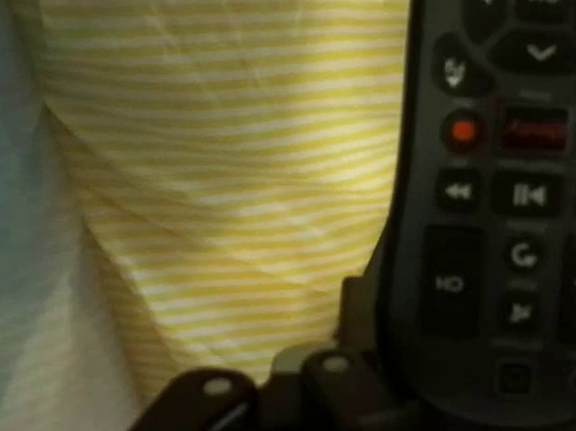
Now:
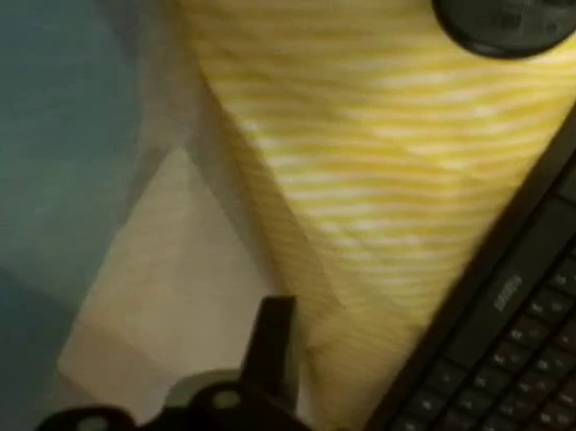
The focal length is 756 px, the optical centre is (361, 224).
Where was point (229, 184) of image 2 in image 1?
[105, 318]
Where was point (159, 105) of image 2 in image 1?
[47, 244]
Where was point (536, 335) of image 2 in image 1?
hidden
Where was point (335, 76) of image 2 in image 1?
[198, 211]
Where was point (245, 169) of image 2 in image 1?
[120, 303]
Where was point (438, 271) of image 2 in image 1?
hidden
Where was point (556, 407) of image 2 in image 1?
out of view
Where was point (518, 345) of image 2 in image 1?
out of view
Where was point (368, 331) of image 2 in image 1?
out of view
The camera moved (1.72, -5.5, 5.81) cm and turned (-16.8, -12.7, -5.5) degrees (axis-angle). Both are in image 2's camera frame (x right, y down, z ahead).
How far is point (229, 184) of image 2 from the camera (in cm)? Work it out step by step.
Match in image 1: (105, 318)
Lens distortion: small
With the camera's turn undone = (105, 318) rotated by (16.8, 12.7, 5.5) degrees = (284, 79)
Parallax in y = 79 - 184 = -105 px
Pixels from centre = 79 - 224 = -145 px
Depth = (focal length × move down - pixels from centre × move ahead) / parallax = (756 × (-5.5) - (-145) × 5.81) / (-105) = (-4158 - (-842.45)) / (-105) = -3315.55 / (-105) = 31.6 cm
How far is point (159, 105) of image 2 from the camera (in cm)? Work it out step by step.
Match in image 1: (47, 244)
Lens distortion: small
With the camera's turn undone = (47, 244) rotated by (16.8, 12.7, 5.5) degrees = (232, 1)
Parallax in y = 1 - 105 = -104 px
Pixels from centre = 1 - 224 = -223 px
Depth = (focal length × move down - pixels from centre × move ahead) / parallax = (756 × (-5.5) - (-223) × 5.81) / (-104) = (-4158 - (-1295.63)) / (-104) = -2862.37 / (-104) = 27.5 cm
